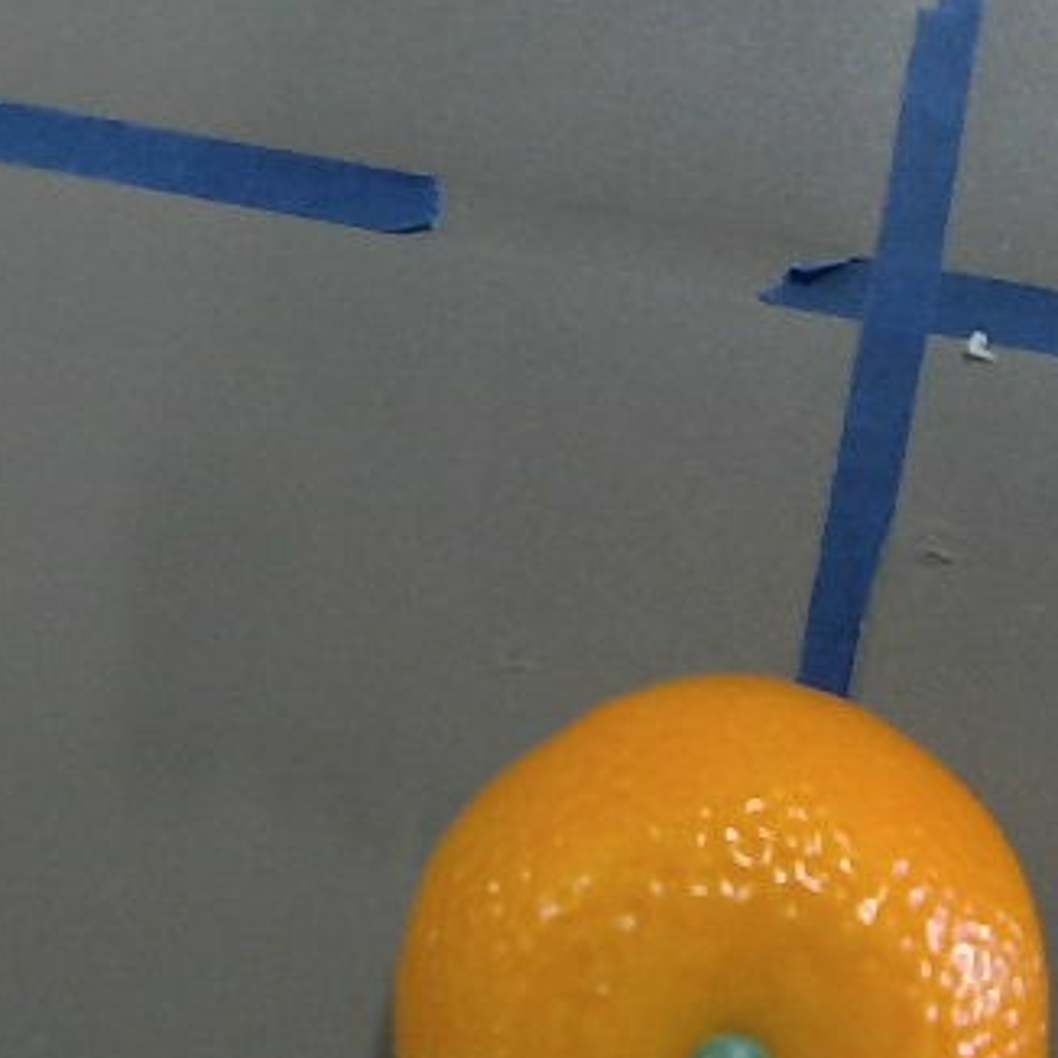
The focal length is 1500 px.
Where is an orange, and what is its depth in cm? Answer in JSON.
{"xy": [731, 887], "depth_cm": 15.9}
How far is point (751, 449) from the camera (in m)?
0.222
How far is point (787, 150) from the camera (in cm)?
23.0
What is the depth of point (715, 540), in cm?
22.0
